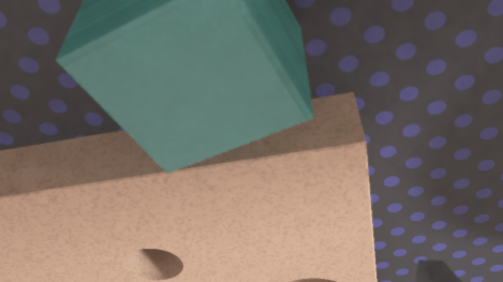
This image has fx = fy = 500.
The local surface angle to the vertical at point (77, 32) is 0 degrees.
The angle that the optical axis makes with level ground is 45 degrees.
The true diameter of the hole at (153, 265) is 21 mm.
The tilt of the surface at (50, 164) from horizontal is 90 degrees.
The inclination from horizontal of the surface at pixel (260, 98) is 0 degrees.
